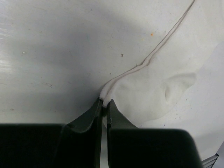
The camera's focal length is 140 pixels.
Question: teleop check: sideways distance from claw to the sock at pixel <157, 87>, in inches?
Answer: right by 3

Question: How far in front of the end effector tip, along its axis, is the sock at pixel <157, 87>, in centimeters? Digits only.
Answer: 4

